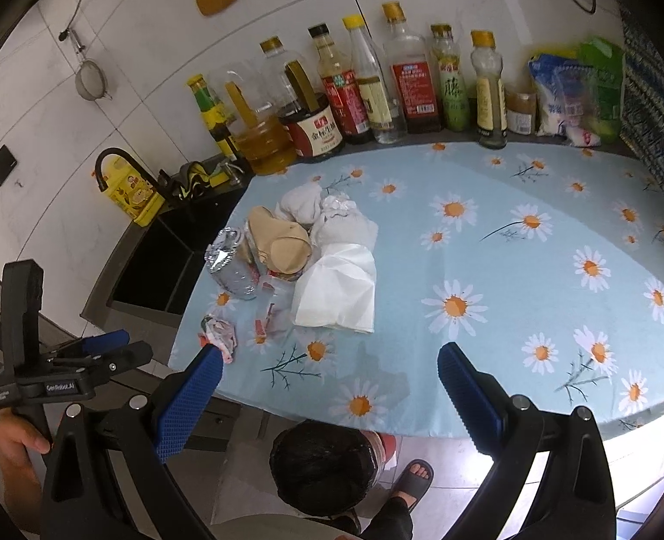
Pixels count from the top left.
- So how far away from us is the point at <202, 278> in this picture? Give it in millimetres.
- Roughly 403 millimetres.
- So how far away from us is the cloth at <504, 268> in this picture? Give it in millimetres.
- Roughly 242 millimetres.
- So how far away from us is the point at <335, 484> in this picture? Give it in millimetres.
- Roughly 503 millimetres.
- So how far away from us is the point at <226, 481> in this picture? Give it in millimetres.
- Roughly 931 millimetres.
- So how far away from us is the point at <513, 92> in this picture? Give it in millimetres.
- Roughly 295 millimetres.
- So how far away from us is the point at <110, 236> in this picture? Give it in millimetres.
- Roughly 600 millimetres.
